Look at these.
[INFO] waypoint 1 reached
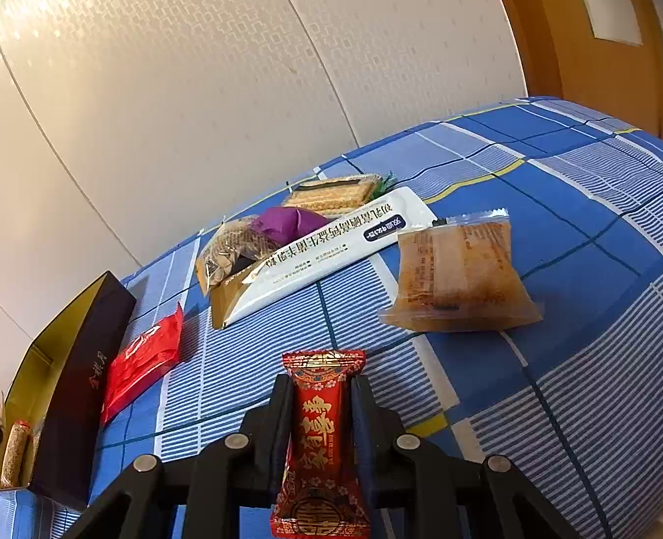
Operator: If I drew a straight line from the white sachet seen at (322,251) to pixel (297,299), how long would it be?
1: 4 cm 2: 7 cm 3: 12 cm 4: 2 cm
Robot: 1
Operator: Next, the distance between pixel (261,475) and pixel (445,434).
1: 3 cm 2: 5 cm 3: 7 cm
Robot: 3
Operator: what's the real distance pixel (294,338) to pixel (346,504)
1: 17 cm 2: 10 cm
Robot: 2
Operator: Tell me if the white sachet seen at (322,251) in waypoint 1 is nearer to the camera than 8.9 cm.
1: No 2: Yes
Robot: 1
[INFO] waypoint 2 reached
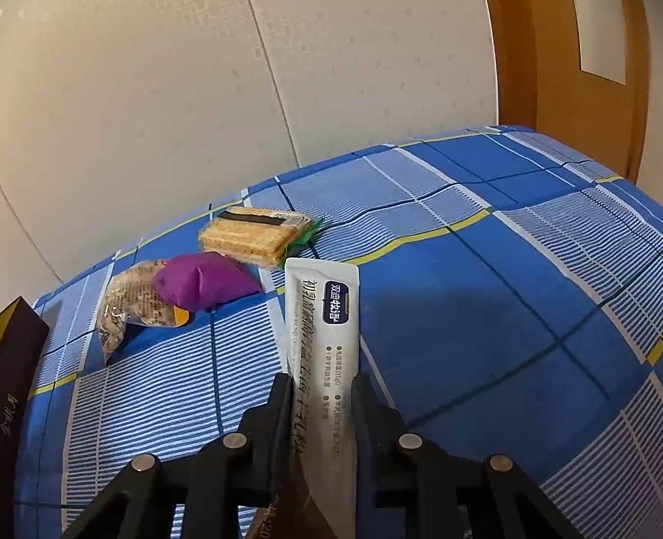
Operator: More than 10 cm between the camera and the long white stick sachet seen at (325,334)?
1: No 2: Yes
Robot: 2
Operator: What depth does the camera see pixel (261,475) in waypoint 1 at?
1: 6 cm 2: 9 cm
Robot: 1
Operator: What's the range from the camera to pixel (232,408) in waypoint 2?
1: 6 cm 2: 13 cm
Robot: 2
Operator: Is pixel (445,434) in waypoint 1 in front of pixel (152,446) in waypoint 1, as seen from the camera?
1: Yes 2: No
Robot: 1
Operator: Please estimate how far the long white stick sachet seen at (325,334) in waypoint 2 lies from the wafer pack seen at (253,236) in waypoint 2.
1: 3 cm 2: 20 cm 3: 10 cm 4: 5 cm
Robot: 3
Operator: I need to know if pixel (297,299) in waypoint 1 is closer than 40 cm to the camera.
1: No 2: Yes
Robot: 2
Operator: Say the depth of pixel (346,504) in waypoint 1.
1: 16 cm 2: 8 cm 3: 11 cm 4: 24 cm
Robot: 2
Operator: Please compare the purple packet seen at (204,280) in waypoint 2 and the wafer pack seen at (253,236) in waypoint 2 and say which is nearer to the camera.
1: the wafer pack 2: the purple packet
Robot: 2
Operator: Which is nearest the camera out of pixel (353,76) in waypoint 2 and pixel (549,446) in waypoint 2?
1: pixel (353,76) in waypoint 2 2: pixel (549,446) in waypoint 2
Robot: 2
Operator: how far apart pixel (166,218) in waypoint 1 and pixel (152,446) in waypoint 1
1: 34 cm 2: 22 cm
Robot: 1
